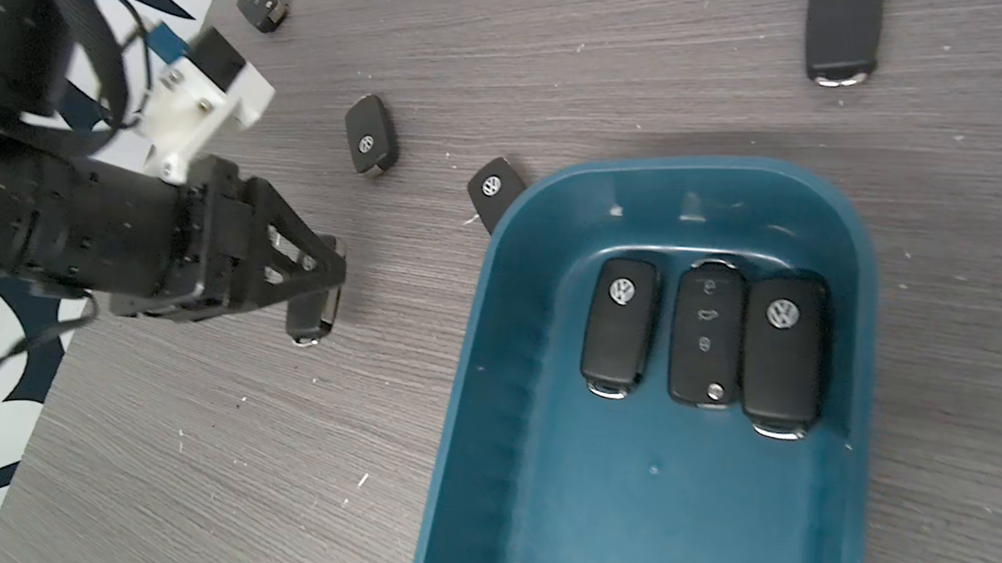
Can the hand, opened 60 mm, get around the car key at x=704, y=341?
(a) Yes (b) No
a
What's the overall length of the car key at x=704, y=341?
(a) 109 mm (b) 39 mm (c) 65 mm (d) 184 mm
c
